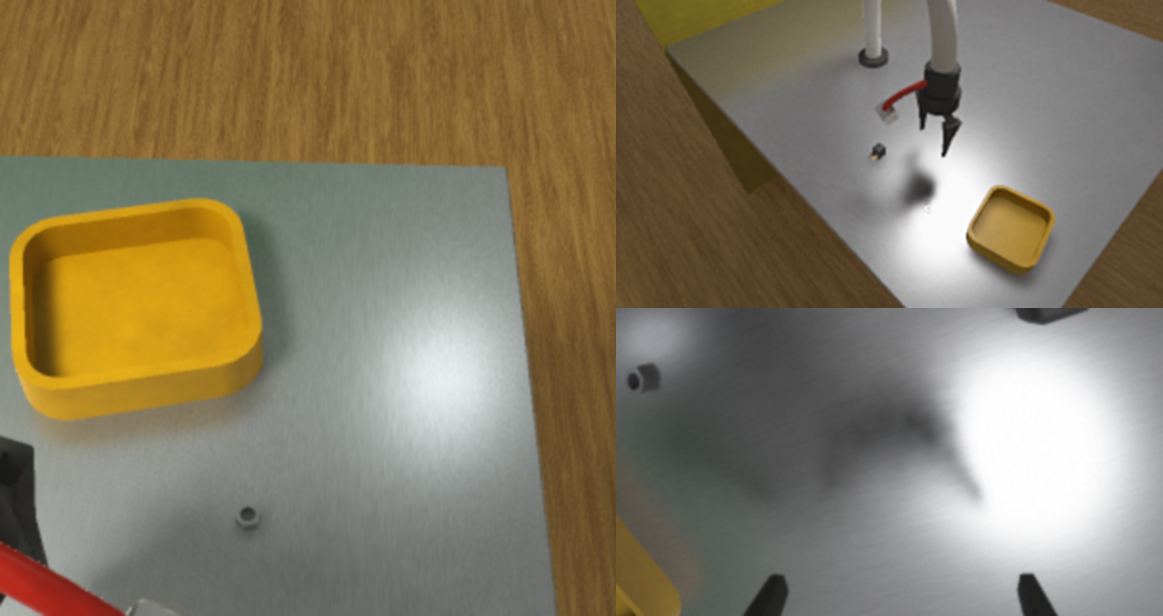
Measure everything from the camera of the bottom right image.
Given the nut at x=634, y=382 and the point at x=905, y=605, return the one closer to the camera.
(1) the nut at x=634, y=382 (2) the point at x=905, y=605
(1)
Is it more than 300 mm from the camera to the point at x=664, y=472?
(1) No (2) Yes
(1)
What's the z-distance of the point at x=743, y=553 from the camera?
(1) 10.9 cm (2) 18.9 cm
(2)
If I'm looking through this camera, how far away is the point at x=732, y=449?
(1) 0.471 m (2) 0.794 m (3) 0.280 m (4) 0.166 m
(4)
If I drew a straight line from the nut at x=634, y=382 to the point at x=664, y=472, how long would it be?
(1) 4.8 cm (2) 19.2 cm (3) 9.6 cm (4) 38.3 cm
(1)
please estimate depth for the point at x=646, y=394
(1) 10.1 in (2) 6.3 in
(2)
